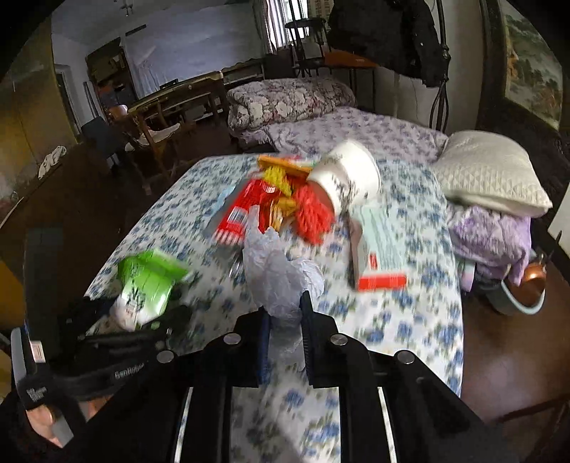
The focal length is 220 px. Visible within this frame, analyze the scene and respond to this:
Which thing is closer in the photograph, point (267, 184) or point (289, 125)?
point (267, 184)

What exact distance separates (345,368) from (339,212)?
0.199 meters

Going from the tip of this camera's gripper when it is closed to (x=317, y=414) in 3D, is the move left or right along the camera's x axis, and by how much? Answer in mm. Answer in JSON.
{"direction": "right", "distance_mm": 22}

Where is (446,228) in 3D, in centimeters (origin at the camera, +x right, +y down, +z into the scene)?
(20.5, -1.8, 22.7)

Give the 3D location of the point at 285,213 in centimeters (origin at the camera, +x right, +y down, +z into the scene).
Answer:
(-0.1, -3.1, 23.2)

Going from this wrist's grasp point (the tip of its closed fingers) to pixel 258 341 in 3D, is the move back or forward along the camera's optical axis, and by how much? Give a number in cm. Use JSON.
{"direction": "back", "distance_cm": 4.7}

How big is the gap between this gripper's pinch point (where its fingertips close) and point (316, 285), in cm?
2.2

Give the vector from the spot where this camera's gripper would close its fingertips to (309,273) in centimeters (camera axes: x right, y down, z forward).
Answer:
(1.4, -1.7, 1.0)

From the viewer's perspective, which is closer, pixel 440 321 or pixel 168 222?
pixel 440 321

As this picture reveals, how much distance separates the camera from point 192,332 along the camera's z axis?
18.7cm

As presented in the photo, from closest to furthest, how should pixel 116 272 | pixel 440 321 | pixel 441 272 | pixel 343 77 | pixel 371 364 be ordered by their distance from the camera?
pixel 371 364 < pixel 440 321 < pixel 441 272 < pixel 116 272 < pixel 343 77

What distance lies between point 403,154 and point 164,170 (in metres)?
1.333

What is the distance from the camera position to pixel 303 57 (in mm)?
1446

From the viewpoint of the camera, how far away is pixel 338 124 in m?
1.103

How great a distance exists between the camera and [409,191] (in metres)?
0.281

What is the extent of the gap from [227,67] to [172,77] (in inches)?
32.47

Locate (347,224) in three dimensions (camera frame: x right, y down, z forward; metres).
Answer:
(0.073, -0.022, 0.255)

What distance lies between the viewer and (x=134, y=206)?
1429mm

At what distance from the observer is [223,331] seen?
185 mm

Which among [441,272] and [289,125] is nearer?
[441,272]

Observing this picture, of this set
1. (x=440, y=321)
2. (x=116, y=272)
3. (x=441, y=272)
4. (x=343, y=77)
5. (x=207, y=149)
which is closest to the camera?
(x=440, y=321)

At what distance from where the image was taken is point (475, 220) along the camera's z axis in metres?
0.338

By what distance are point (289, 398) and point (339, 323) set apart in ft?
0.251

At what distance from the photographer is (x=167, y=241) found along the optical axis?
0.939 feet

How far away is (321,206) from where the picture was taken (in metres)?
0.239

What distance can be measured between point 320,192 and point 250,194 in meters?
0.081

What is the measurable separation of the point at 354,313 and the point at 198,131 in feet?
9.900
